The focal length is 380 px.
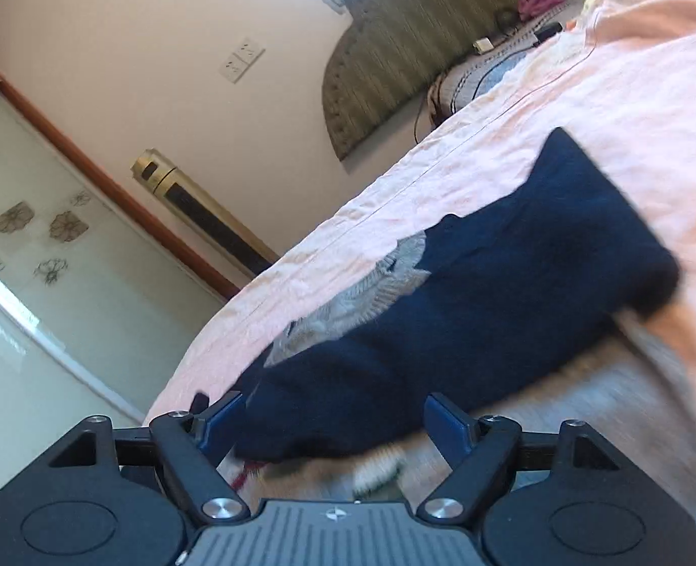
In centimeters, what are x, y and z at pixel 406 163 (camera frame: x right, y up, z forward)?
(9.0, 18.1, 54.8)

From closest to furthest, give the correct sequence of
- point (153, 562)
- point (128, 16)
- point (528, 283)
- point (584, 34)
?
point (153, 562) < point (528, 283) < point (584, 34) < point (128, 16)

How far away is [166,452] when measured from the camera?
0.07 meters

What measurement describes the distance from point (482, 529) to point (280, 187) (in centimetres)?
140.5

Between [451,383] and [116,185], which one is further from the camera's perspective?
[116,185]

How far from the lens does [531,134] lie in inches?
11.87

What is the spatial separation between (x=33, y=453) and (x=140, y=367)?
0.49 metres

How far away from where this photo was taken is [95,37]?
1.05m

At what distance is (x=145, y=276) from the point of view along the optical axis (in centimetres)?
132.0

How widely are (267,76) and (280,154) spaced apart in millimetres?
297

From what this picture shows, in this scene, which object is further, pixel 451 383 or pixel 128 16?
pixel 128 16

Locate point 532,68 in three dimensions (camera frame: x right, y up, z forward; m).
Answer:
(0.255, 0.299, 0.413)

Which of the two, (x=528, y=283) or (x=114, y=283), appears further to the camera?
(x=114, y=283)

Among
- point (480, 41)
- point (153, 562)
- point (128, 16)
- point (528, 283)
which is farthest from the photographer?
point (128, 16)

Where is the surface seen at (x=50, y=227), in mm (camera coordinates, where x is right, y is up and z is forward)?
(-1076, 225, 1048)

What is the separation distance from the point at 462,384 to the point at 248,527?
0.14 meters

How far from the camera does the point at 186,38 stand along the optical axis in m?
1.09

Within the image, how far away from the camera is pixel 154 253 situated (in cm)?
142.3

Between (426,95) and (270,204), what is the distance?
0.70 m

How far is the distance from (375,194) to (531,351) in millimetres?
439

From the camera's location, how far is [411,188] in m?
0.45

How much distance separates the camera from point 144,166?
112.9 cm

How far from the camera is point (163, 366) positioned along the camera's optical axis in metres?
1.14
